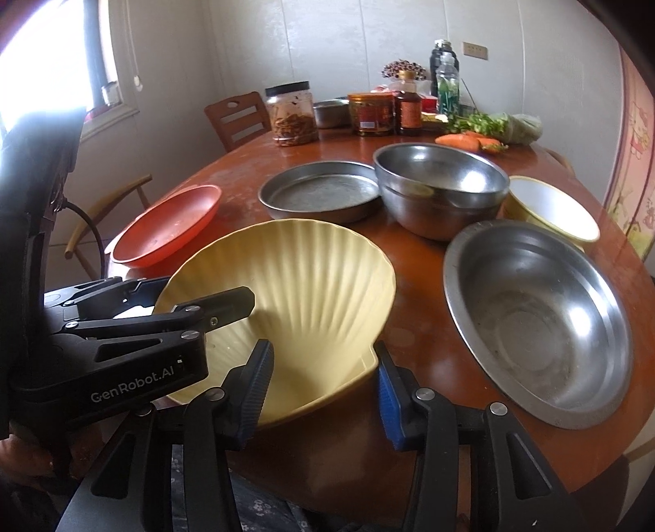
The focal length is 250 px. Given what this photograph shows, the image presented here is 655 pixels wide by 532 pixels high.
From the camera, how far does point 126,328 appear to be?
0.080 metres

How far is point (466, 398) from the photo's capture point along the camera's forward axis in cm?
10.8

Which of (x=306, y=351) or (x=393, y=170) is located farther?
(x=393, y=170)

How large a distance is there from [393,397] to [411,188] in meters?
0.131

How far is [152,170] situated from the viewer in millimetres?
891

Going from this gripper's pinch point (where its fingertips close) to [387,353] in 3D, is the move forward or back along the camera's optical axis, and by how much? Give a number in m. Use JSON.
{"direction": "back", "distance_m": 0.028}

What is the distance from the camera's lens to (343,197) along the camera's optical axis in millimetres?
267

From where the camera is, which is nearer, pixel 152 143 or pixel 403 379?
pixel 403 379

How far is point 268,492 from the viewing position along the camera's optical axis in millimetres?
86

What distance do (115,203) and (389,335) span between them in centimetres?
105.5

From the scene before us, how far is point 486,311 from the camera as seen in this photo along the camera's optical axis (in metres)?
0.139

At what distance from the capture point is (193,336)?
0.082 metres

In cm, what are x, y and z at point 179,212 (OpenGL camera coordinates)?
(-19.1, 9.0, -29.1)

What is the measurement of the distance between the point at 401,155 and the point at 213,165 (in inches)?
16.52

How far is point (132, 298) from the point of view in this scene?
0.132 metres

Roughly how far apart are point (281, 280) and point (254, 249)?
0.105ft

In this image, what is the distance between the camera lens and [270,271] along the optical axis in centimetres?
17.2

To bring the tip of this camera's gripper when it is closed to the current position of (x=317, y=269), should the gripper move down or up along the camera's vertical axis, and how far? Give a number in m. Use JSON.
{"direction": "up", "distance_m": 0.043}

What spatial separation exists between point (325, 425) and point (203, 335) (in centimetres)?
7.3

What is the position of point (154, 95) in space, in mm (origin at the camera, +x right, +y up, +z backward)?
(-784, 856, -729)

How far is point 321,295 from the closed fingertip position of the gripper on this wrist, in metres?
0.038

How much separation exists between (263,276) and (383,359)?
105 mm

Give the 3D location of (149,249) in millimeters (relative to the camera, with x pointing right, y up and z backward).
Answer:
(-208, 36, -250)

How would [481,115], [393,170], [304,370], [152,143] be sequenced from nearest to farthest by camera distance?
[304,370], [393,170], [481,115], [152,143]

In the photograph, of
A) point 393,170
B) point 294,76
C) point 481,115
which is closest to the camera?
point 393,170

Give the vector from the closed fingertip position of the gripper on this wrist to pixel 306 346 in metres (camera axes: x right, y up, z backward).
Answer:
(-0.010, -0.001, -0.009)

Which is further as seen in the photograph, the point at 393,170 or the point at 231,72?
the point at 231,72
